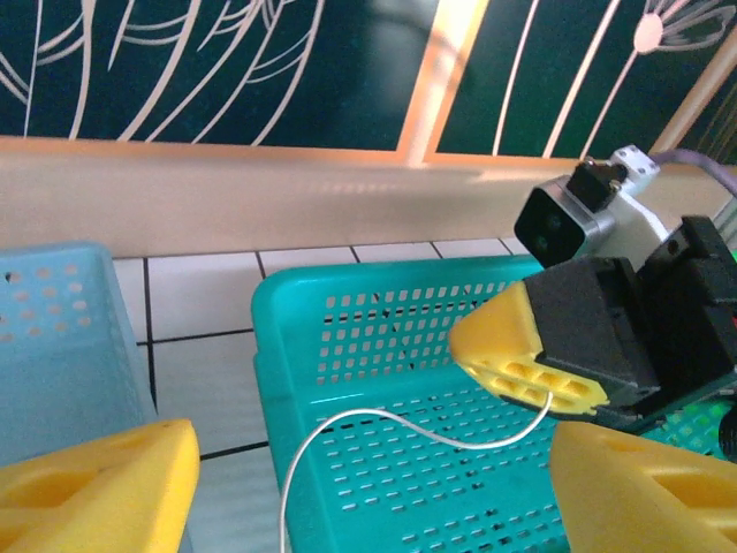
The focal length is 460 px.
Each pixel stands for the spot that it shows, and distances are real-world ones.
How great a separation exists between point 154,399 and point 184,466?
0.25 meters

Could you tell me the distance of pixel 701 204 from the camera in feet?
2.25

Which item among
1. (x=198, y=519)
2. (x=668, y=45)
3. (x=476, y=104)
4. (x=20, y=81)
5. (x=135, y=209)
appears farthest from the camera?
(x=668, y=45)

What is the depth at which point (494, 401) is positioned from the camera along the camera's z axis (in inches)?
14.66

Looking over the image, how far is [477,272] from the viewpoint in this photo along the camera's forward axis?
1.072ft

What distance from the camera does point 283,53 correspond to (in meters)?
0.33

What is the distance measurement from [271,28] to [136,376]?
247 mm

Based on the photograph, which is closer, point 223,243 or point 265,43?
point 265,43

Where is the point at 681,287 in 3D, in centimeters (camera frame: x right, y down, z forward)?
(12.0, 0.3, 17.2)

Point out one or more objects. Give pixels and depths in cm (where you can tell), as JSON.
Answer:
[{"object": "teal basket", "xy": [347, 289], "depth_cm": 29.3}, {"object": "whitish cable", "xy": [369, 411]}]

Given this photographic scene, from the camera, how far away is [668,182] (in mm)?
616

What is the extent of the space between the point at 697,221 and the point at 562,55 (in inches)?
12.03

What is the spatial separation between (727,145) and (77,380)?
78.5 centimetres

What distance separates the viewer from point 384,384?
1.160ft

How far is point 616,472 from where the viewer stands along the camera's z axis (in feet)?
0.24

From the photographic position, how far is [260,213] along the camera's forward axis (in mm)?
419

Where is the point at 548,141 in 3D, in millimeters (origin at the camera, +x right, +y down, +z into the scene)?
(196, -148, 486)

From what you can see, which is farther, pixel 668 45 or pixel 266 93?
pixel 668 45
